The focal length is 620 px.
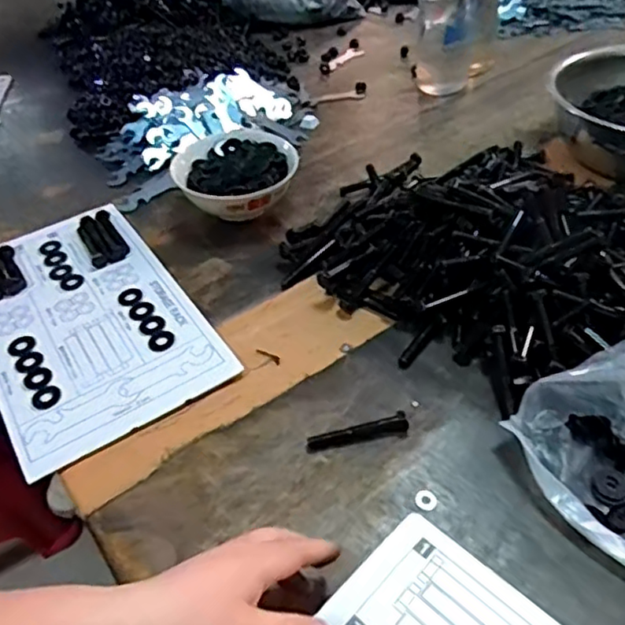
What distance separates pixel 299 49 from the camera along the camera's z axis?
108.5 cm

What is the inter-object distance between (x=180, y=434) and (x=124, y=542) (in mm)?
94

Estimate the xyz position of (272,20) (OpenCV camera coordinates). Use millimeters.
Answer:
(-75, -553, 1177)

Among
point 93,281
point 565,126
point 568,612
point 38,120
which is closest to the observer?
point 568,612

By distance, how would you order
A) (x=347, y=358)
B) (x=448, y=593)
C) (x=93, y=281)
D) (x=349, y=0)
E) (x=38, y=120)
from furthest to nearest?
(x=349, y=0) > (x=38, y=120) > (x=93, y=281) > (x=347, y=358) > (x=448, y=593)

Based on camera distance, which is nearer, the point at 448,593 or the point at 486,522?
the point at 448,593

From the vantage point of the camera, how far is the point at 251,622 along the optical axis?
31.3cm

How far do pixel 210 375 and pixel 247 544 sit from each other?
20.9 cm

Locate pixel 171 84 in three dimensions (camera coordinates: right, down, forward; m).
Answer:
(-0.203, -0.329, 0.898)

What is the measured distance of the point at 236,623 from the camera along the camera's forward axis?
0.310m

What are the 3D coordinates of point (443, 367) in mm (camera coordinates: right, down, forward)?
(114, 48, 540)

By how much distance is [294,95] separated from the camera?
93.8cm

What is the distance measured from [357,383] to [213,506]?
0.157 m

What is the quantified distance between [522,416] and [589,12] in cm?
92.6

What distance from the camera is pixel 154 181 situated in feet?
2.594

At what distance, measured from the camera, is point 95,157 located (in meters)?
0.856

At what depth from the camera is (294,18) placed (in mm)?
1166

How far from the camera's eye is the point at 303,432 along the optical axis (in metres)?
0.503

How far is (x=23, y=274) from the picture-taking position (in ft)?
2.142

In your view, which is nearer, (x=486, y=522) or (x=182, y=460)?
(x=486, y=522)

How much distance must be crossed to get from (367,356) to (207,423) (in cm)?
15.2

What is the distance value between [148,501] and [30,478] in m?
0.096

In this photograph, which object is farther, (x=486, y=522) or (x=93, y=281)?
(x=93, y=281)
